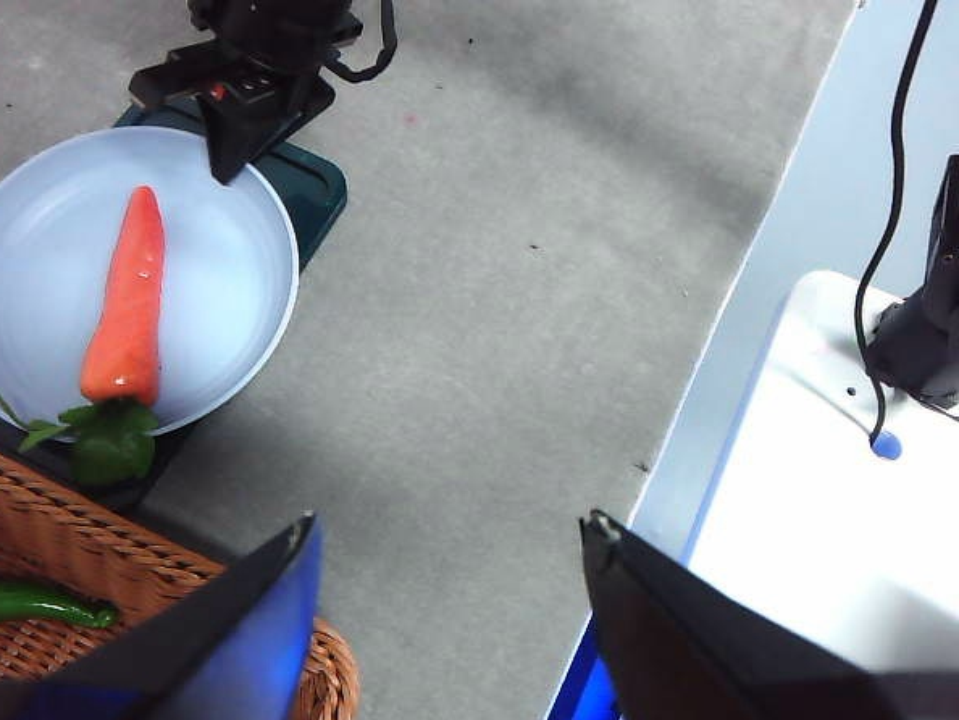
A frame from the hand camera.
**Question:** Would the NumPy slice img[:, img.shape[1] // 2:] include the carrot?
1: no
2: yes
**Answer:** 1

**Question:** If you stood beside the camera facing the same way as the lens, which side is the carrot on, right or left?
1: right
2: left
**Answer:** 2

